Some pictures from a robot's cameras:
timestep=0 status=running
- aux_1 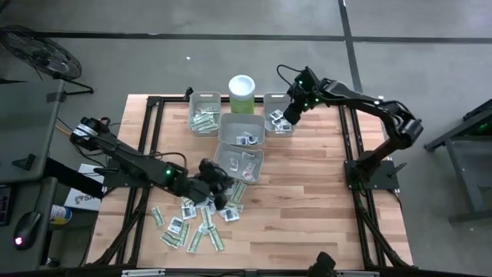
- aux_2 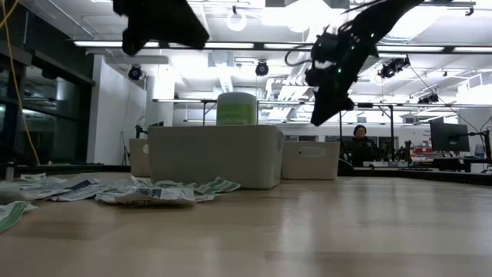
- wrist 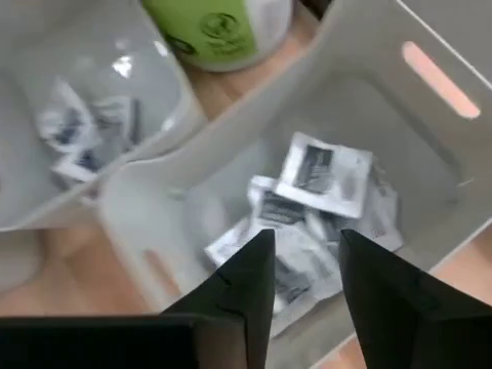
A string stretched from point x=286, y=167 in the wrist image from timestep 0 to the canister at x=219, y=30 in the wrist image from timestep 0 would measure 10 cm.
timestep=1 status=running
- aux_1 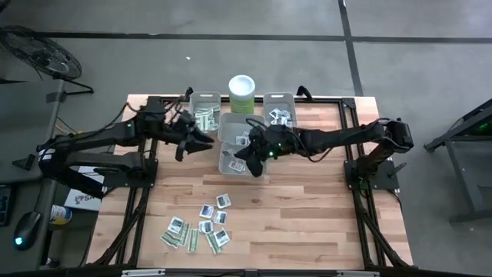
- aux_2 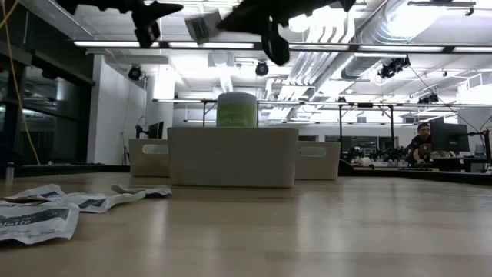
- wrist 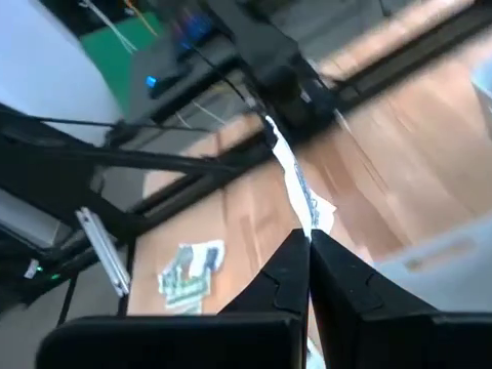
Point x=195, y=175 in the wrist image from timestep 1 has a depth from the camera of 61 cm.
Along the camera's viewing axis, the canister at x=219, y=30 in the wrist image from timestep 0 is 22 cm out.
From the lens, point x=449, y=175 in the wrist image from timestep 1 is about 35 cm away.
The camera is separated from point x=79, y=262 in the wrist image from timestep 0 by 26 cm.
